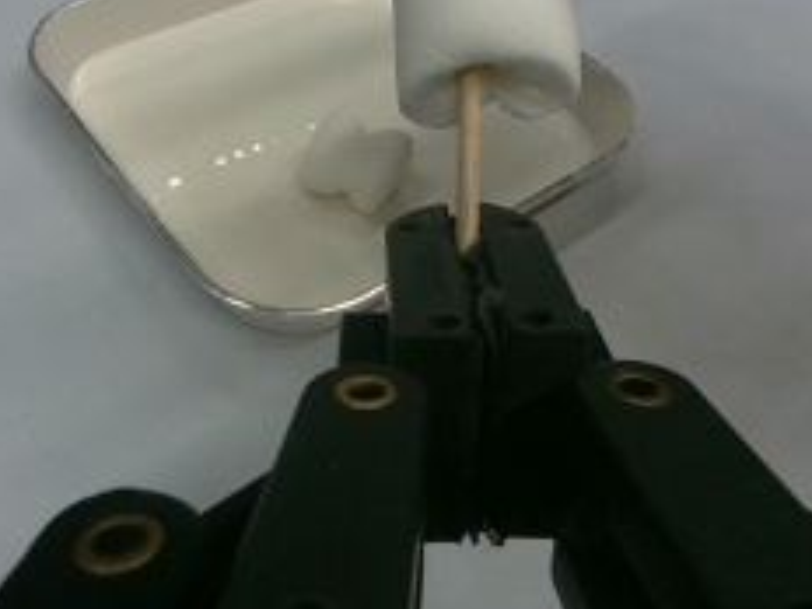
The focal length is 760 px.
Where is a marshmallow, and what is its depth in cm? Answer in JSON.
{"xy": [355, 162], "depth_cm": 21.6}
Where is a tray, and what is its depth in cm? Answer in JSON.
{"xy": [201, 61], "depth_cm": 26.1}
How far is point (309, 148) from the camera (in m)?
0.23
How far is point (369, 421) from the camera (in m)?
0.07
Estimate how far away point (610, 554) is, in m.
0.07
